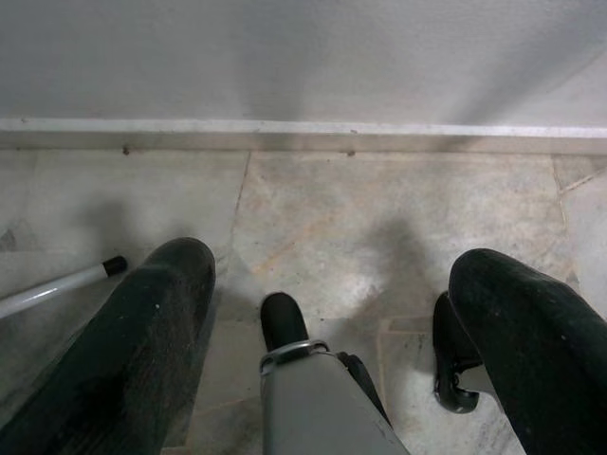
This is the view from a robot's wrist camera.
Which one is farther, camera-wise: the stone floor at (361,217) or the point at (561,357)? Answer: The more distant is the stone floor at (361,217).
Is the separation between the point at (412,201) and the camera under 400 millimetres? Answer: No
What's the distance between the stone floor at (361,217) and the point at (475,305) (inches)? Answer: Approximately 22.9 inches.
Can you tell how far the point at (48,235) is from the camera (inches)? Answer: Roughly 25.0 inches from the viewpoint.
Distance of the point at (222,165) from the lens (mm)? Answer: Estimated at 659 millimetres.
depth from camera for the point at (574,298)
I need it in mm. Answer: Approximately 70 millimetres.
